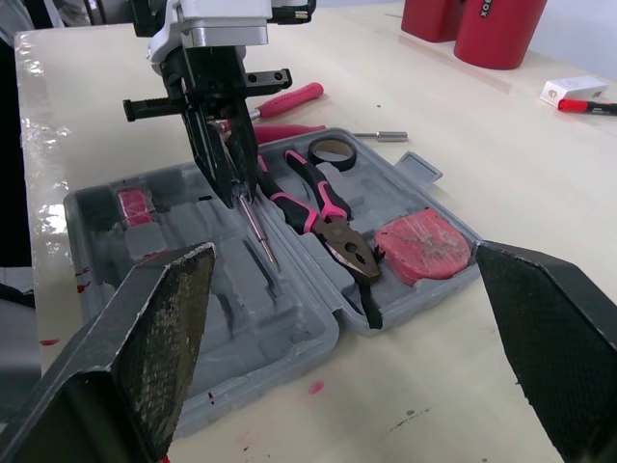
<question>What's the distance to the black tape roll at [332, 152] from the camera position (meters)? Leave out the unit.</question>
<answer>0.345</answer>
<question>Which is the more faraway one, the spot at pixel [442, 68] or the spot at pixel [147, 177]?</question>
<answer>spot at pixel [442, 68]</answer>
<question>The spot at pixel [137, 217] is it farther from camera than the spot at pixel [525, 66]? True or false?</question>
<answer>false</answer>
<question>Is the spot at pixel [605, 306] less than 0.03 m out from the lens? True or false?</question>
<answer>false</answer>
